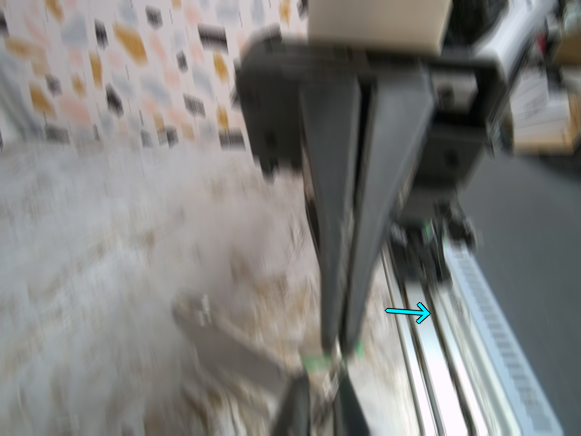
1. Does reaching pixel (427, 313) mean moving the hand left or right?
right
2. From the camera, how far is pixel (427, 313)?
34.2 centimetres
